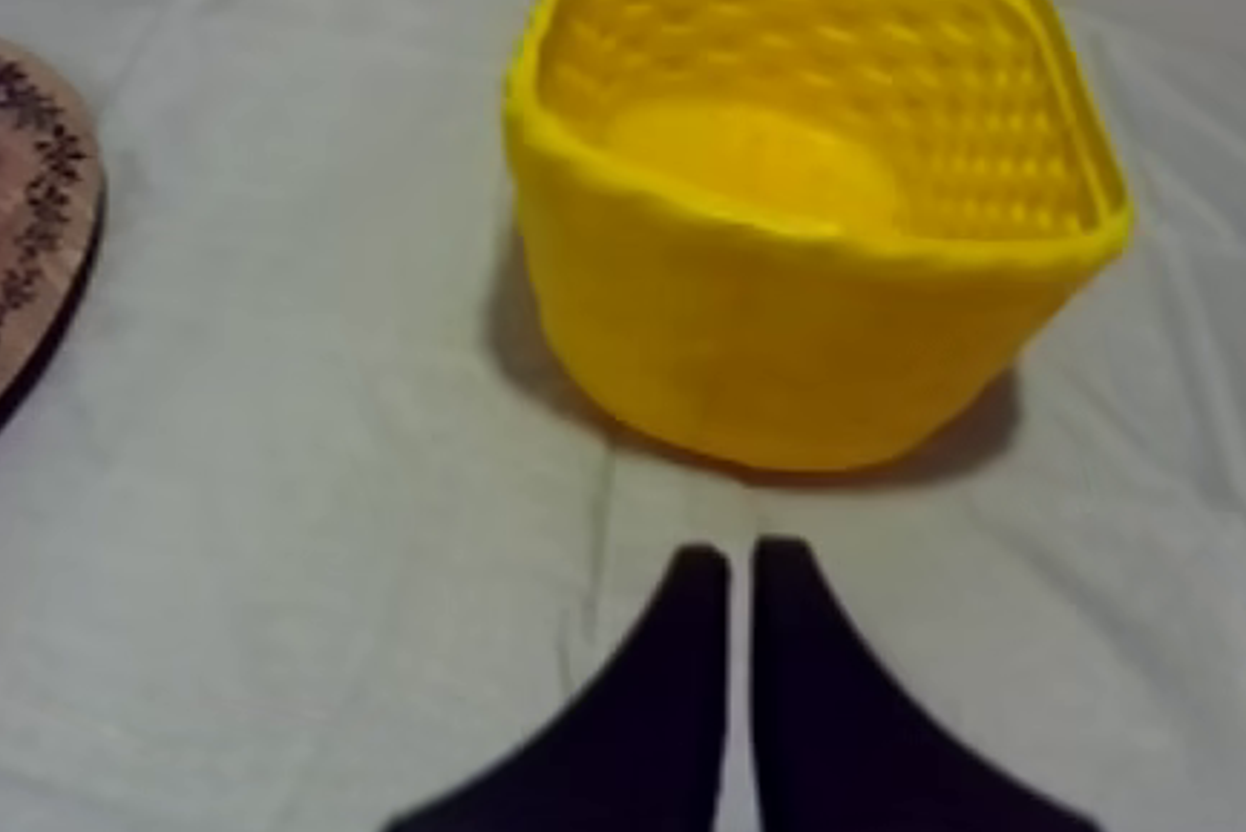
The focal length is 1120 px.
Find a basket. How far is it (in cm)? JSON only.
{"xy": [795, 323], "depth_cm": 28.8}
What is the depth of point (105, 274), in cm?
33.1
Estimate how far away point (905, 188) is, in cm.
46.2
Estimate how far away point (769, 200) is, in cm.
44.3
